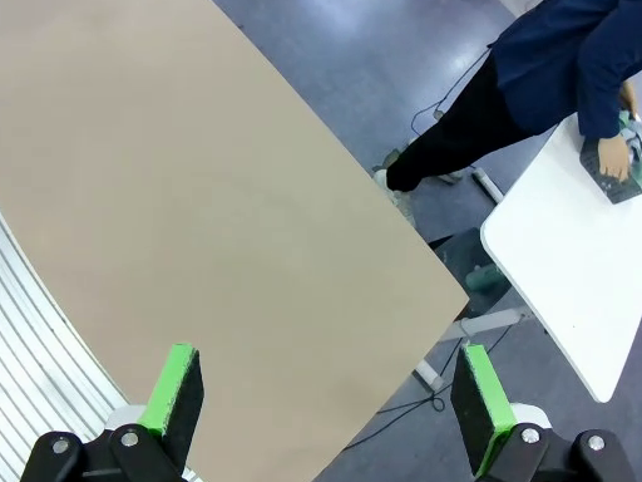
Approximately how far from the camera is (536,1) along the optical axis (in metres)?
3.33

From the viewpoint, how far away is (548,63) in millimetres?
1058

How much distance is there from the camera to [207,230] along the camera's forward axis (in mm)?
738

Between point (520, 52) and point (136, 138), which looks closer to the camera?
point (136, 138)

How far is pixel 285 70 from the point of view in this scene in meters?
2.02

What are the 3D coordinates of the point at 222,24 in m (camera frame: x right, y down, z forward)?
(-0.210, -0.463, 0.884)

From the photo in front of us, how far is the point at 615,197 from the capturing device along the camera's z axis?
119.9 centimetres

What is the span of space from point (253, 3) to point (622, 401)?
3113mm

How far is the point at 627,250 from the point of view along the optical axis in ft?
3.89

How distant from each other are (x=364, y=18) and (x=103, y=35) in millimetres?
1906

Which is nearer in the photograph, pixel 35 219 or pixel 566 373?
pixel 35 219

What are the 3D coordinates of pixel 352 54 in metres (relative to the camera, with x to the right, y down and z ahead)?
(0.168, -0.961, 2.213)

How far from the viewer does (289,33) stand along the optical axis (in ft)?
6.92

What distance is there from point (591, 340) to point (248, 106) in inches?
39.06

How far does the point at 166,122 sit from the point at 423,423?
1.53 m

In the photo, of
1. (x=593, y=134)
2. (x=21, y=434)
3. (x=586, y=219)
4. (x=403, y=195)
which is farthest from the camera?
(x=403, y=195)

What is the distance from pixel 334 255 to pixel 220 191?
0.23 meters

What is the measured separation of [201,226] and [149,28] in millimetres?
447

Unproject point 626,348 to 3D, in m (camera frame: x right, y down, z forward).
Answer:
(0.862, 0.303, 1.055)

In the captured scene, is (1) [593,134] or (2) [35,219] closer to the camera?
(2) [35,219]

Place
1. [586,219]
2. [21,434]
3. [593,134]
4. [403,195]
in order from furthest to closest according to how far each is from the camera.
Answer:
[403,195] > [586,219] > [593,134] > [21,434]

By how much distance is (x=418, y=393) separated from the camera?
1.76 metres

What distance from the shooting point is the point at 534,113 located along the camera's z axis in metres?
1.18
